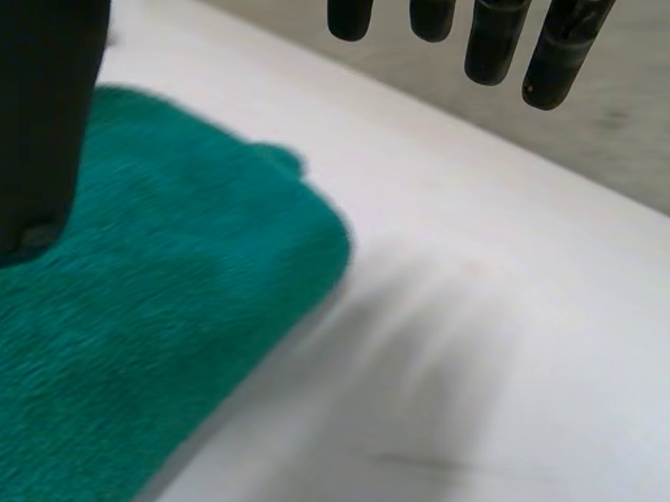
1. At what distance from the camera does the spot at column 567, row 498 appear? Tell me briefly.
20.7 cm, roughly.
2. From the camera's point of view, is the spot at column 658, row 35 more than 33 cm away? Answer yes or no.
Yes.
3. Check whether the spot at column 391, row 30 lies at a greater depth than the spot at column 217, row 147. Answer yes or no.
Yes.
